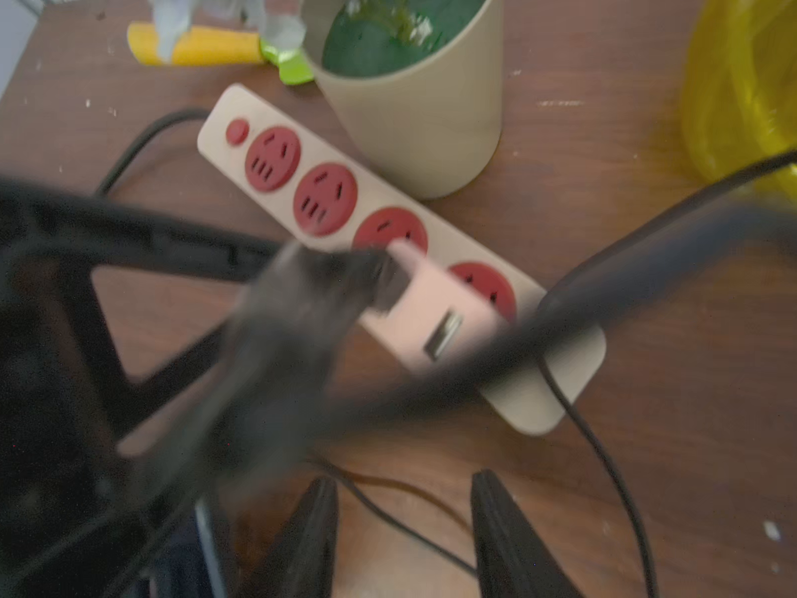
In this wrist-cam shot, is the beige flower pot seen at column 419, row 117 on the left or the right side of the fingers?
right
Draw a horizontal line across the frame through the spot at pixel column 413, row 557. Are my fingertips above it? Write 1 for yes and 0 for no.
1
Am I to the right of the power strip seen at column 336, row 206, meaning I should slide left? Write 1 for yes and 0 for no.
1
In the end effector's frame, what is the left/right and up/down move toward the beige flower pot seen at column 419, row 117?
right by 1.2cm and up by 8.9cm
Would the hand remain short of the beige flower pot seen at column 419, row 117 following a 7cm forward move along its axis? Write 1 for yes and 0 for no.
1
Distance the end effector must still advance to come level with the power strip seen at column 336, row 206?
10.6cm
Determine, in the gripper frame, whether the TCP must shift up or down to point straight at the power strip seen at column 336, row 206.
up
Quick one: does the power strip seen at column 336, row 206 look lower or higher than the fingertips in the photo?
higher
